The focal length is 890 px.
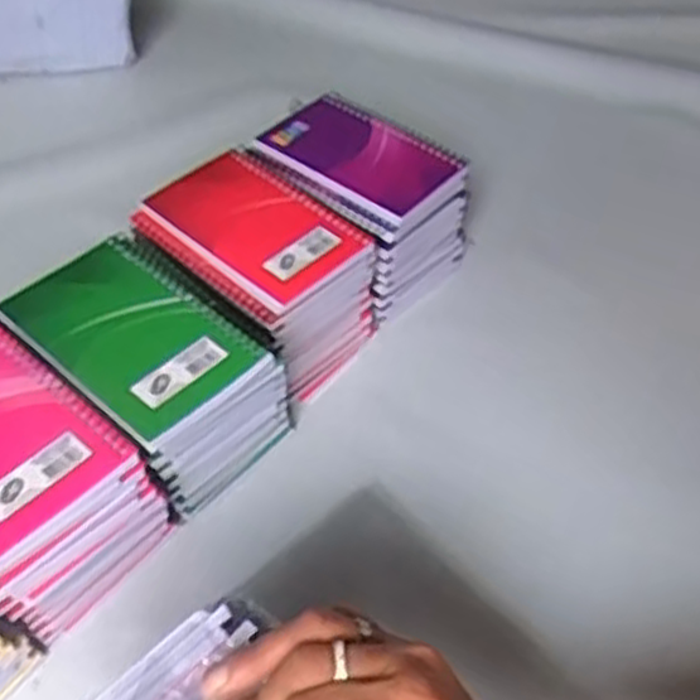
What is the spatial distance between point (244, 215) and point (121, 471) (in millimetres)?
217

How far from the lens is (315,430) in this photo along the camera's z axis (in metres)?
0.57

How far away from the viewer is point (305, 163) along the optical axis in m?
0.60

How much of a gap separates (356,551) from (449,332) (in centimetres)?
19.6

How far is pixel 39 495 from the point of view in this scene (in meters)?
0.41

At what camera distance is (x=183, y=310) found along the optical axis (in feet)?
1.59

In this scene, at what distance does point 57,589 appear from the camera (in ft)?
1.47

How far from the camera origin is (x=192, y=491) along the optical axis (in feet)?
1.69

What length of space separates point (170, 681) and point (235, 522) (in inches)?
7.80

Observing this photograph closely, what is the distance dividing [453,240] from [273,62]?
0.29 meters

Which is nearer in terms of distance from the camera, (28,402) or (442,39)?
(28,402)

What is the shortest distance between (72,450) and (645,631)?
317mm

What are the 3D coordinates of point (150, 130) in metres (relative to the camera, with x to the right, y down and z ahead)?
(-0.178, -0.196, 0.795)

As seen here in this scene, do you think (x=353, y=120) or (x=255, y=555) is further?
(x=353, y=120)

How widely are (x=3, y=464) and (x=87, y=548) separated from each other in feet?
0.19

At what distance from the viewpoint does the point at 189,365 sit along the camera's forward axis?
462 millimetres

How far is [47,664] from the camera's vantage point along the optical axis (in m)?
0.47

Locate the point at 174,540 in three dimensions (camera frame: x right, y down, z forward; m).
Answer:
(-0.100, 0.108, 0.518)

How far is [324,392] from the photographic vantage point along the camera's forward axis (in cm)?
57.9

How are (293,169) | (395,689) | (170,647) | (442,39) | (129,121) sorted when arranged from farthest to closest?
(442,39) → (129,121) → (293,169) → (170,647) → (395,689)

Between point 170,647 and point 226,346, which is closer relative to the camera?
point 170,647

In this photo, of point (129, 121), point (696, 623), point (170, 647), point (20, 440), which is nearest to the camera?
point (170, 647)

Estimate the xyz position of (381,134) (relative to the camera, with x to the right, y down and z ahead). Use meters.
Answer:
(0.023, -0.154, 0.633)
